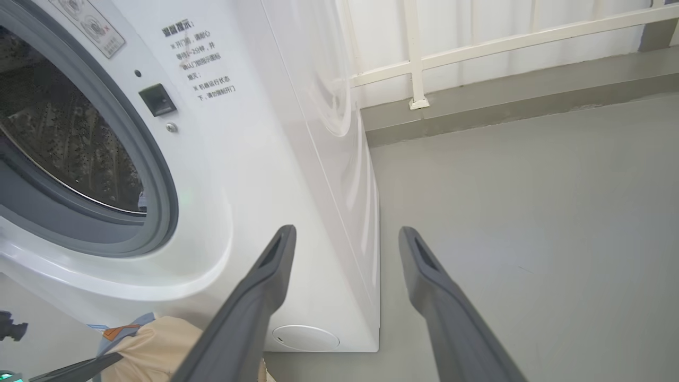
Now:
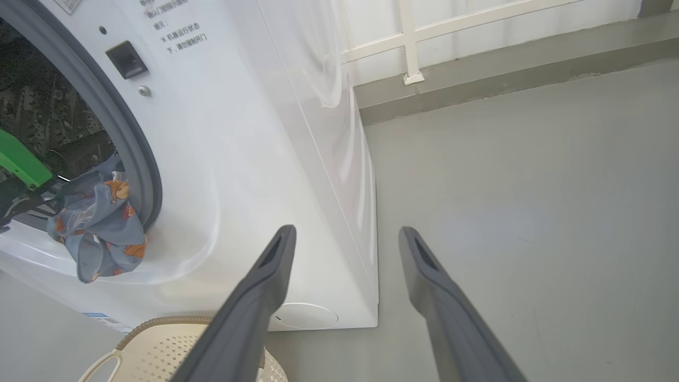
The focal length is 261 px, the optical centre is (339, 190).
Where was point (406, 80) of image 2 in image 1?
[412, 105]
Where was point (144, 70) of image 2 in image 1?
[173, 109]
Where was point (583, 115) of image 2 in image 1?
[585, 146]
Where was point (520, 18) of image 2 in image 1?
[524, 50]
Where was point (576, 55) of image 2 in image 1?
[578, 87]
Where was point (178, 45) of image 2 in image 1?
[208, 94]
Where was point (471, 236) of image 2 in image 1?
[472, 263]
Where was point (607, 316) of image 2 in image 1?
[606, 350]
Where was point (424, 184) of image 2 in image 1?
[427, 208]
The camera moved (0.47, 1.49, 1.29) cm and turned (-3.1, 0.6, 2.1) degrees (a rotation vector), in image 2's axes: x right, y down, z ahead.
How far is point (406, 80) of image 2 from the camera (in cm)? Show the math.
Same point in image 1: (412, 105)
Lens distortion: small
Without the rotation = (412, 105) rotated by (3.1, -0.6, -2.1) degrees = (407, 87)
Disparity in y = 87 - 80 = 7 px, too small to triangulate
Estimated depth ≈ 76.0 cm
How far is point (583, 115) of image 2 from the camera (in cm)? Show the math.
Same point in image 1: (585, 146)
Lens distortion: too large to triangulate
Estimated depth ≈ 55.4 cm
